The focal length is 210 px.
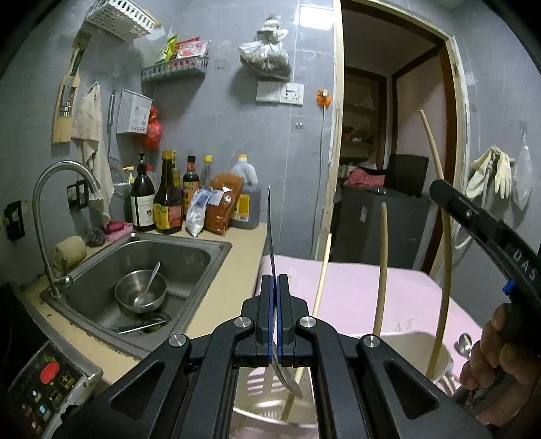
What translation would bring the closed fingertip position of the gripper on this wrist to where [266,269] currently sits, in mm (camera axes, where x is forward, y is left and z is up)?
(338, 12, -62)

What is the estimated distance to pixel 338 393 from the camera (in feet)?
0.140

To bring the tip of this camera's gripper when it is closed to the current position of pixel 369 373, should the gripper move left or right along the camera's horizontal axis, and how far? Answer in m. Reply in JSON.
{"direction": "right", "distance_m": 0.033}

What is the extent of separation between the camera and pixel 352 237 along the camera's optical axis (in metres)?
1.392

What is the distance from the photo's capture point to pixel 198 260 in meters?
0.557

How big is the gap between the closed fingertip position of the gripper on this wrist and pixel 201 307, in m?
0.252

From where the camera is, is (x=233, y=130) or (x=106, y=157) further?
(x=233, y=130)

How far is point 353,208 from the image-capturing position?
1.387 meters

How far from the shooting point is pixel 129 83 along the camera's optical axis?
0.483 meters

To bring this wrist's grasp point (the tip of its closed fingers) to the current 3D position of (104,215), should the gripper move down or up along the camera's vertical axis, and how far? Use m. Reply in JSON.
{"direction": "up", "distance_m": 0.071}

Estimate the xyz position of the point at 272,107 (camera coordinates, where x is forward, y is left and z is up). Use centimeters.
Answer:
(66.9, -0.3, 44.2)

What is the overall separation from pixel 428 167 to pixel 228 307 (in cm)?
146.2

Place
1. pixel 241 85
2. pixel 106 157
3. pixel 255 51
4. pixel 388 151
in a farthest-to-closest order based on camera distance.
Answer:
pixel 388 151 > pixel 241 85 > pixel 255 51 > pixel 106 157

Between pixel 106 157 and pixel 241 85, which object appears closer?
pixel 106 157

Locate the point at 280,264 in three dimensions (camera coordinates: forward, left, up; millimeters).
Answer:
(488, -20, -87)

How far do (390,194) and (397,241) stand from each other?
1.048ft

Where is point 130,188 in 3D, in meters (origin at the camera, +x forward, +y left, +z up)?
(0.600, 0.498, 0.140)

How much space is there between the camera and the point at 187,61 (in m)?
0.515

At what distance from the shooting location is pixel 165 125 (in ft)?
2.285

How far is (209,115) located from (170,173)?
0.942ft

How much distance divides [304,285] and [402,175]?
1.408 metres

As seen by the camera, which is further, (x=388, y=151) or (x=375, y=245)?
(x=388, y=151)

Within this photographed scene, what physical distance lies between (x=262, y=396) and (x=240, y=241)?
47.8cm

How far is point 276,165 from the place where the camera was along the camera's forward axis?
741 millimetres

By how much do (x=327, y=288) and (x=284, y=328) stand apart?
14.07 inches

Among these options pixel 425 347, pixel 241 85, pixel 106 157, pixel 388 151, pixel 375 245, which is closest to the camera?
pixel 425 347

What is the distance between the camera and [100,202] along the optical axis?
0.446m
